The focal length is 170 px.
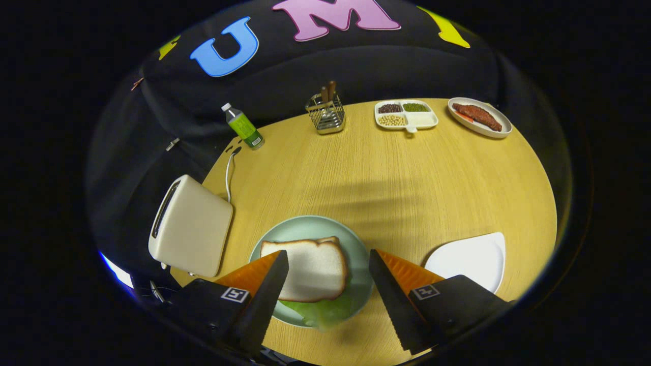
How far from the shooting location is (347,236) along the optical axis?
228 millimetres

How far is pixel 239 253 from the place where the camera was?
11.81 inches

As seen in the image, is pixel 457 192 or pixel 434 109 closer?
pixel 457 192

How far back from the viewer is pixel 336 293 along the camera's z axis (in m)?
0.173

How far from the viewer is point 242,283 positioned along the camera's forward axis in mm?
82

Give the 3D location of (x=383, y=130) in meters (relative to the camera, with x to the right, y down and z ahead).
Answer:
(0.131, -0.166, 0.369)

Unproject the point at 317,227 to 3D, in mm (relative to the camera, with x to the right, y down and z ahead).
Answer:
(-21, 69, 257)

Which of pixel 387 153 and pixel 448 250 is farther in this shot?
pixel 387 153

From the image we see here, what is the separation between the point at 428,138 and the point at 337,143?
22.0cm

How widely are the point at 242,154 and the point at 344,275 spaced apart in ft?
1.937

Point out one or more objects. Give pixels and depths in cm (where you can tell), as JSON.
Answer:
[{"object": "white tray", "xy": [470, 259]}, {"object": "utensil holder", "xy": [326, 114], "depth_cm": 39.0}, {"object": "toaster", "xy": [191, 225], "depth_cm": 23.8}, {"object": "divided dish", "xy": [407, 115], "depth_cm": 34.7}, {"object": "table", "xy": [396, 178], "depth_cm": 28.1}, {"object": "bottle", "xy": [242, 127], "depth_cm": 46.6}]

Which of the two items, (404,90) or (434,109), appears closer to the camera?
(434,109)

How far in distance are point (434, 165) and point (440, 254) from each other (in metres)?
0.180

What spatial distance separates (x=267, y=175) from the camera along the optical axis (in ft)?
1.383

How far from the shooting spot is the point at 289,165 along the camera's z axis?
0.412m

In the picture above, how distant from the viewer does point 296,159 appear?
0.417 m

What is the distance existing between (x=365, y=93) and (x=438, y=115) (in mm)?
281

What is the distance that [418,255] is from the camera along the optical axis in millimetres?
192
